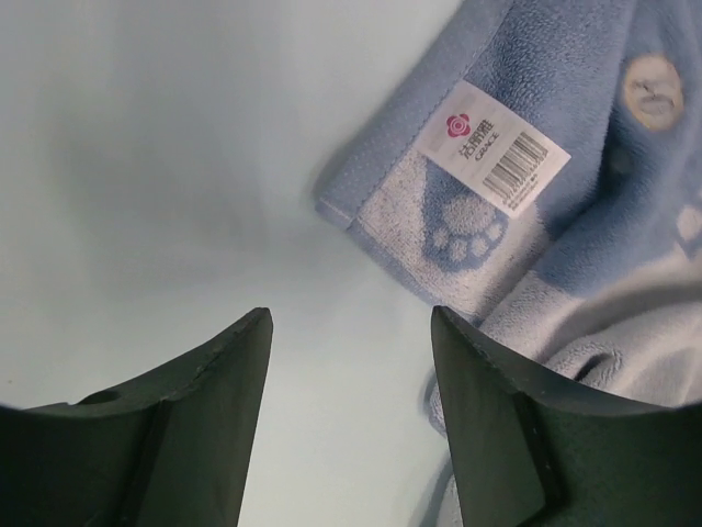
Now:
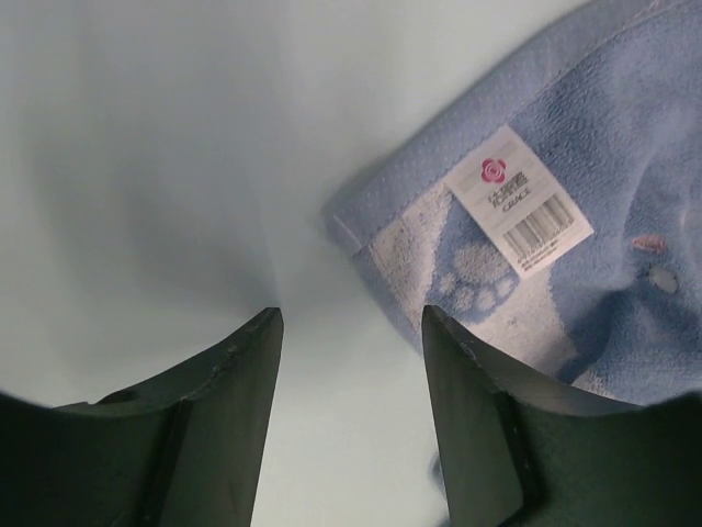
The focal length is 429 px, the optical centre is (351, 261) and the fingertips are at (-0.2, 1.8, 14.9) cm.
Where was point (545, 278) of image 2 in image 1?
[533, 212]
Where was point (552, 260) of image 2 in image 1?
[536, 194]
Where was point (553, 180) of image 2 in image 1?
[518, 119]
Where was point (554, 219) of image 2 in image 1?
[528, 155]
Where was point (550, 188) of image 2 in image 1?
[516, 127]
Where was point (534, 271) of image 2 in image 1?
[522, 208]
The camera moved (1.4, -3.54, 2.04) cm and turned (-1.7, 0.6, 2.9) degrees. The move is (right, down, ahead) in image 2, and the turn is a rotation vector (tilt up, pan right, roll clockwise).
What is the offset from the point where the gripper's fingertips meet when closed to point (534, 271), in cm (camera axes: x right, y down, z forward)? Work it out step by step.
In image 1: (522, 208)
Lens distortion: small
Without the rotation = (522, 208) rotated by (1.7, -0.6, -2.9) degrees = (514, 187)
Disparity in y = 187 − 271 = -84 px
Pixels from centre = 187 − 261 = -74 px
Depth = (focal length × move down − pixels from centre × move ahead) / disparity = (429 × (-3.54) − (-74) × 2.04) / (-84) = (-1518.66 − (-150.96)) / (-84) = -1367.7 / (-84) = 16.3 cm
Right of the camera = (x − centre x) × depth / focal length = (534 − 351) × 16.3 / 429 = 7.0 cm
Down from the camera = (y − centre y) × depth / focal length = (271 − 261) × 16.3 / 429 = 0.4 cm
Offset = (right, down, depth) − fingertips = (7.0, 0.4, 16.3) − (-0.2, 1.8, 14.9) = (7.2, -1.4, 1.4) cm
Would the fingertips close on that exact spot? no
